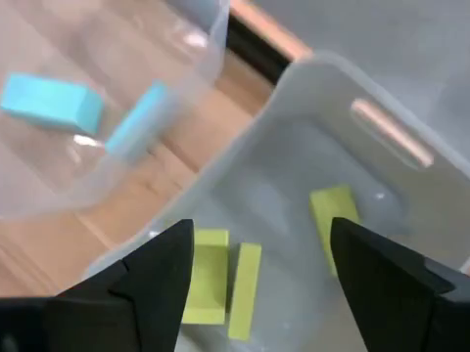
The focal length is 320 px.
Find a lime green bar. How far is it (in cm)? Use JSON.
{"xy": [333, 204], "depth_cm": 23.0}
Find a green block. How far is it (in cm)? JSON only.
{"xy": [205, 309], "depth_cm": 21.3}
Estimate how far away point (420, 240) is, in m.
0.214
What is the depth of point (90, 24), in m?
0.281
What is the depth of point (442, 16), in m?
0.283
